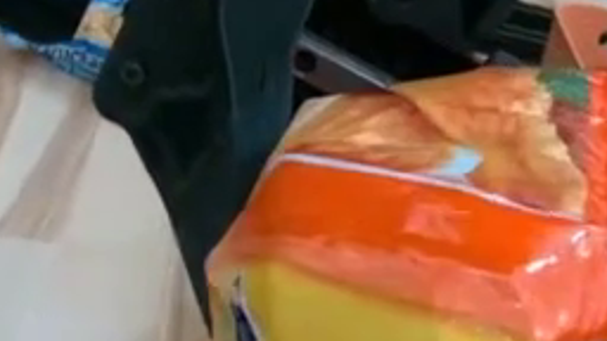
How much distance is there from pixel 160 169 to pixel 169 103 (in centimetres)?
1.4

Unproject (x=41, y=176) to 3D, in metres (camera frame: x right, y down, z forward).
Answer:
(-0.131, 0.004, 0.392)

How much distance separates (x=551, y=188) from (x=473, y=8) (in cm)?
10.1

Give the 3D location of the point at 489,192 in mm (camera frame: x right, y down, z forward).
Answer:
(21, 3, 86)

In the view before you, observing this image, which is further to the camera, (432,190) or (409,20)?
(409,20)

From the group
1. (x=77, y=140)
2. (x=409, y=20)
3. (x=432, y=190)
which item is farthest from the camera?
(x=77, y=140)

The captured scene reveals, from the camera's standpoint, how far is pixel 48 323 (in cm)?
32.1

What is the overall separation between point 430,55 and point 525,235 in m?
0.10

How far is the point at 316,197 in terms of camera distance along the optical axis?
3.49 inches

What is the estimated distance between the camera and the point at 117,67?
0.17 m

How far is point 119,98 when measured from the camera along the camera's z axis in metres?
0.17

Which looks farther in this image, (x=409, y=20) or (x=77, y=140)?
(x=77, y=140)

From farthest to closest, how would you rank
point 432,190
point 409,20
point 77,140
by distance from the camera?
point 77,140
point 409,20
point 432,190

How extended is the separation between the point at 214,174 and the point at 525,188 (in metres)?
0.07

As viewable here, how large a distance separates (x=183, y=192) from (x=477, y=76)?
0.07 m

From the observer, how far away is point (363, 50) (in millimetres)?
179

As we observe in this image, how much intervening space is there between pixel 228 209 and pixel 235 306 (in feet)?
0.14

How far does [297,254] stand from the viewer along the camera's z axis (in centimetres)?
8.4

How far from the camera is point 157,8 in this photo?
0.15 metres

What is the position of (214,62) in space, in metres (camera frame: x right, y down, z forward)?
(-0.016, -0.020, 0.148)

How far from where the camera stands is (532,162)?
90 millimetres

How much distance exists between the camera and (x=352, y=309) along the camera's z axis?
0.08 meters
